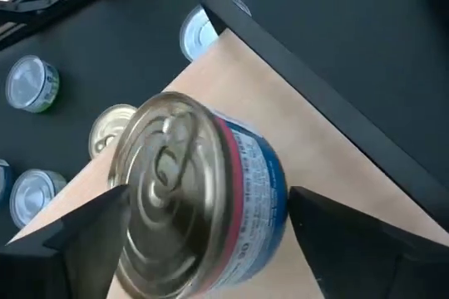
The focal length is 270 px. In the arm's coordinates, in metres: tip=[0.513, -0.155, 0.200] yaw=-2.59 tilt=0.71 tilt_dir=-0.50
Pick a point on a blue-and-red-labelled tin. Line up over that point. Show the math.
Blue-and-red-labelled tin: pixel (198, 195)
Where the gripper would land: (212, 197)
Offset right in the picture ≈ 0.002 m
Offset up in the picture ≈ -0.001 m
Picture right, in the arm's axes = (cos(yaw), sin(yaw)) = (cos(-2.59), sin(-2.59)) = (-0.852, -0.524)
Picture up, in the arm's axes = (-sin(yaw), cos(yaw)) = (0.524, -0.852)
Move = offset right × picture right + offset up × picture up = 0.002 × (-0.852, -0.524) + (-0.001) × (0.524, -0.852) = (-0.002, 0.000) m
Target = tip + move = (0.513, -0.155) + (-0.002, 0.000) = (0.511, -0.155) m
Length of the move = √((-0.002)² + 0.000²) = 0.002 m
Lined up before moving (within 0.02 m)? 0.002 < 0.02, so yes
